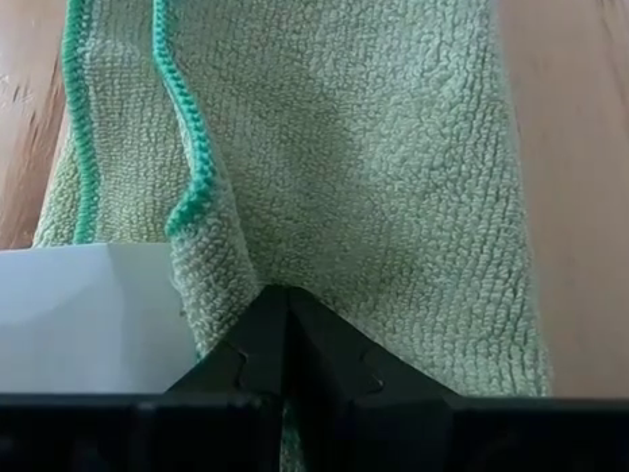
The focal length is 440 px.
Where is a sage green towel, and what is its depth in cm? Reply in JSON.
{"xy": [292, 143], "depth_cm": 12.4}
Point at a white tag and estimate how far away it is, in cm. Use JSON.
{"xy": [88, 335], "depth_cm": 10.8}
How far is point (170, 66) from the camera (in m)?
0.126
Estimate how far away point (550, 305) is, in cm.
10.5
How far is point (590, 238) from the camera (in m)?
0.109
